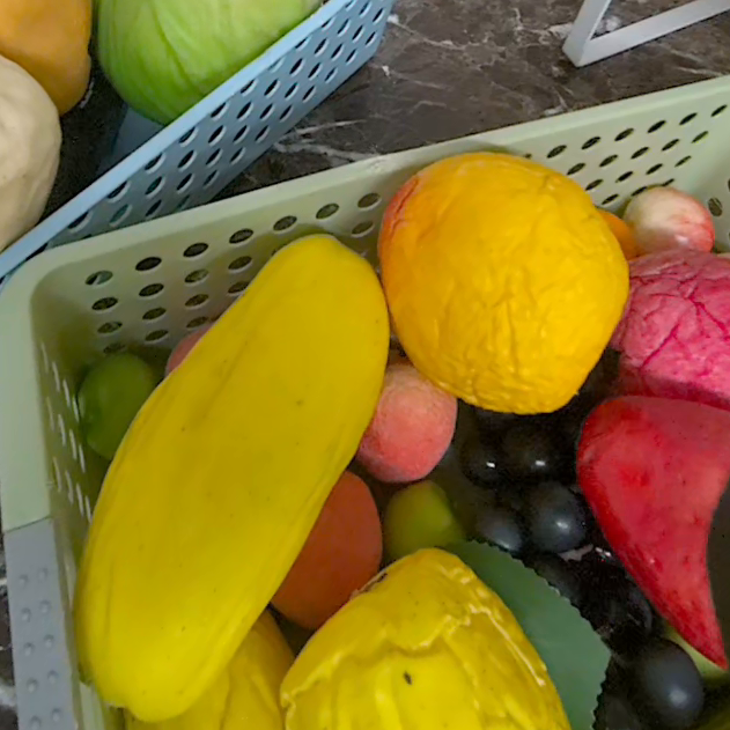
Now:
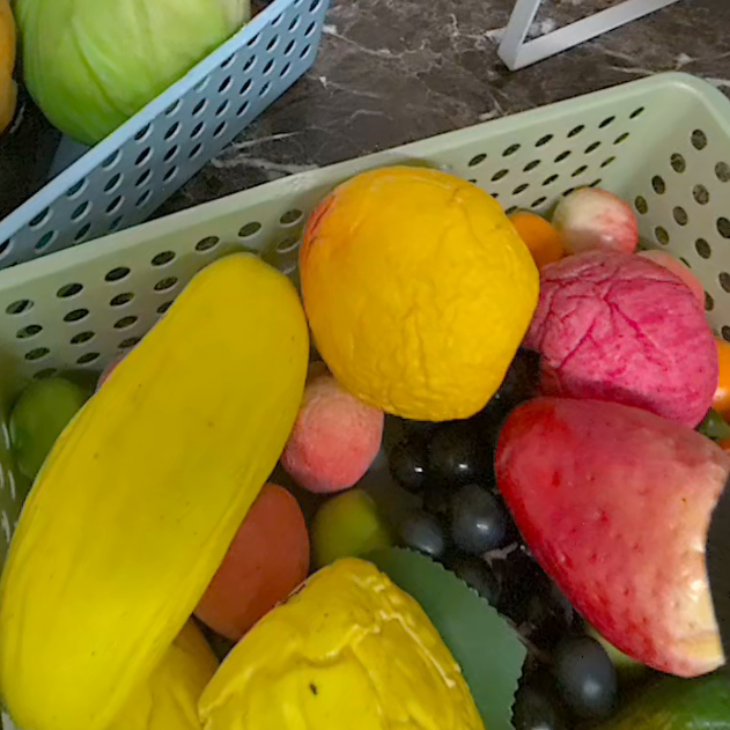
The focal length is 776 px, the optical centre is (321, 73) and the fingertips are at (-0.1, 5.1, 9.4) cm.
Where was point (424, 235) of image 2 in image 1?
[516, 221]
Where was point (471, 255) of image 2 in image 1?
[565, 243]
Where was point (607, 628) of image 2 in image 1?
[698, 635]
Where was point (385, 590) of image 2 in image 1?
[471, 583]
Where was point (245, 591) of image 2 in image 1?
[320, 579]
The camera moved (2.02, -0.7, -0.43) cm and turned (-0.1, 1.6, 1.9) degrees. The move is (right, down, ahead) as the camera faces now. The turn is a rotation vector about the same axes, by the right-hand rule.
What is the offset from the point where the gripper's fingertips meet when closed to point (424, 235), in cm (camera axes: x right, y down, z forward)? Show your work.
Same point in image 1: (516, 221)
Lens distortion: small
With the camera's turn undone = (516, 221) rotated by (0.1, -1.6, -1.9) degrees = (498, 212)
Shift in x = 498 − 424 = 74 px
Pixels from centre = 498 − 321 = 177 px
Depth = (focal length × move right − pixels from centre × move ahead) / shift = (776 × 2.02 − 177 × (-0.43)) / 74 = (1567.52 − (-76.11)) / 74 = 1643.63 / 74 = 22.2 cm
Right of the camera ≈ 3.0 cm
Down from the camera ≈ 4.3 cm
From the fingertips = (right, down, depth) − fingertips = (3.0, 4.3, 22.2) − (-0.1, 5.1, 9.4) = (3.1, -0.8, 12.8) cm
Would the fingertips close on that exact spot? no
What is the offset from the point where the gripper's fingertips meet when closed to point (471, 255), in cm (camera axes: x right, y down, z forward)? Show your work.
Same point in image 1: (565, 243)
Lens distortion: small
With the camera's turn undone = (565, 243) rotated by (0.1, -1.6, -1.9) degrees = (547, 232)
Shift in x = 547 − 471 = 76 px
Pixels from centre = 547 − 321 = 226 px
Depth = (focal length × move right − pixels from centre × move ahead) / shift = (776 × 2.02 − 226 × (-0.43)) / 76 = (1567.52 − (-97.18)) / 76 = 1664.7 / 76 = 21.9 cm
Right of the camera ≈ 4.3 cm
Down from the camera ≈ 4.8 cm
From the fingertips = (right, down, depth) − fingertips = (4.3, 4.8, 21.9) − (-0.1, 5.1, 9.4) = (4.4, -0.3, 12.5) cm
Would the fingertips close on that exact spot? no
